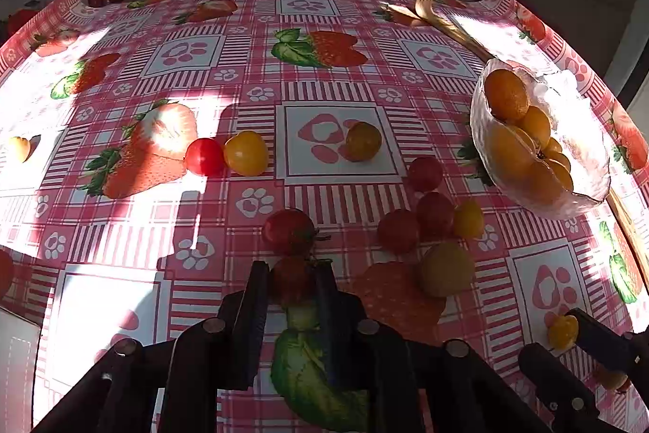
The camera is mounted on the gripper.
1. If the robot must leave behind whichever item appears nearer the top of the photo, which of the red cherry tomato located at (290, 231) or the small red tomato located at (203, 159) does it take? Format: JSON
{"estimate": "the red cherry tomato"}
2. Which half of the photo should I crop off to remove the small red tomato located at (203, 159), right or left? Format: JSON
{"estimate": "left"}
3. If a banner gradually covered the image from the bottom up, which of the red cherry tomato located at (290, 231) or the small red tomato located at (203, 159) would be hidden first? Format: JSON
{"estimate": "the red cherry tomato"}
